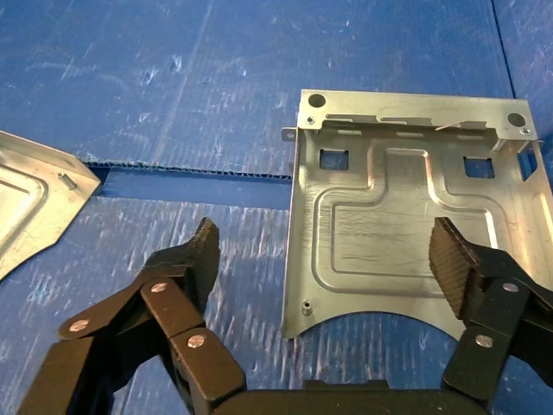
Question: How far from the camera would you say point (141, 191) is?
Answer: Roughly 220mm from the viewpoint.

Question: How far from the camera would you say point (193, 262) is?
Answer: Roughly 122mm from the viewpoint.

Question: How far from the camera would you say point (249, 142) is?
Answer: Roughly 236mm from the viewpoint.

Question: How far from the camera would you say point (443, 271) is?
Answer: Roughly 139mm from the viewpoint.

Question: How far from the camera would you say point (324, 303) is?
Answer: Roughly 180mm from the viewpoint.

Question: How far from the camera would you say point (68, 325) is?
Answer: Roughly 95mm from the viewpoint.

